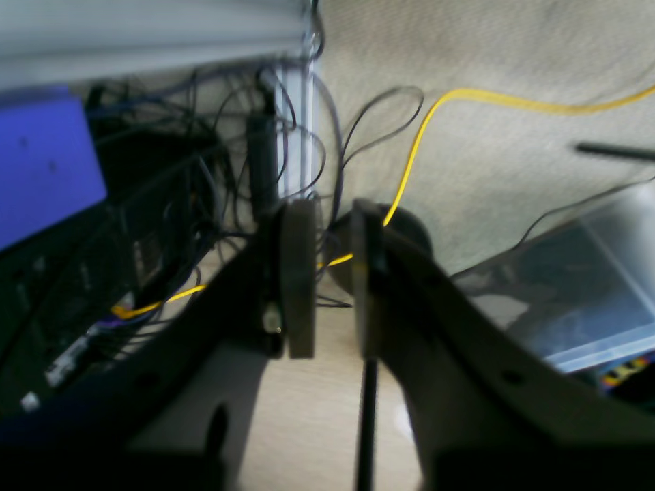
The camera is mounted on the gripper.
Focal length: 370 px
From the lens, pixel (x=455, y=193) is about 620 mm away.
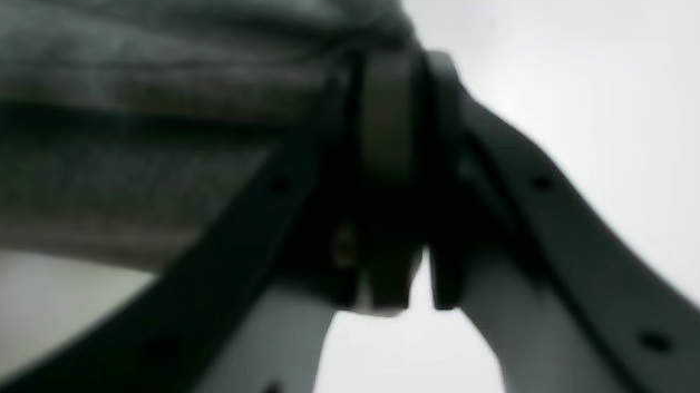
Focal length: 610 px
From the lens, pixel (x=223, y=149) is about 129 mm away.
